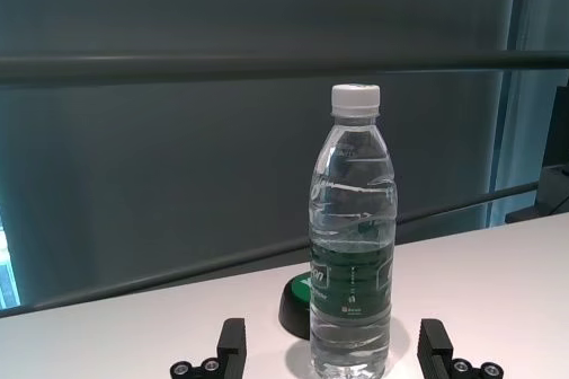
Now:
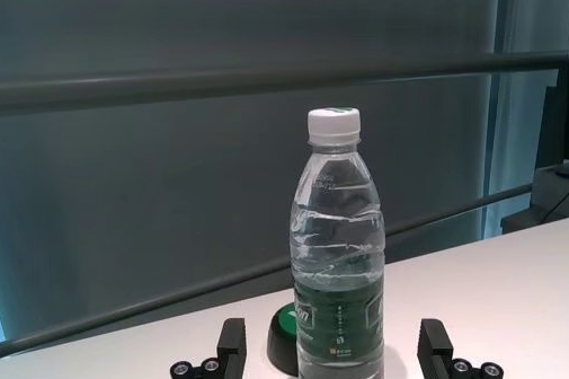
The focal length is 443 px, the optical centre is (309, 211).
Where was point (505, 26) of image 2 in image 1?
[519, 25]
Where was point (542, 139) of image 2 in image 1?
[550, 138]
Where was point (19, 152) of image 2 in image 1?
[42, 126]
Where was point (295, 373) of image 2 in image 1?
[306, 336]
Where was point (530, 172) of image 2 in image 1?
[537, 170]
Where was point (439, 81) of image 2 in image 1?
[451, 77]
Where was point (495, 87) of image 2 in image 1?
[506, 84]
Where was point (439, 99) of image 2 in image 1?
[451, 94]
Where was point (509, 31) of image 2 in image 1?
[523, 29]
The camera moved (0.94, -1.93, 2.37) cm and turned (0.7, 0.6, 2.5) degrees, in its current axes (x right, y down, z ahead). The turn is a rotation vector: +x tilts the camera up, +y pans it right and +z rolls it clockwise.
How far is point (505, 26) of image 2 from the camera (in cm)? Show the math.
In image 1: (519, 25)
Lens distortion: small
Without the rotation = (519, 25) rotated by (-0.7, -0.6, -2.5) degrees = (504, 23)
Shift in y = 23 - 26 = -3 px, too small to triangulate
Depth ~ 127.9 cm
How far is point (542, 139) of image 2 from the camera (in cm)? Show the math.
In image 1: (550, 138)
Lens distortion: small
Without the rotation = (550, 138) rotated by (-0.7, -0.6, -2.5) degrees = (540, 134)
Shift in y = 134 - 139 = -5 px, too small to triangulate
Depth ~ 123.1 cm
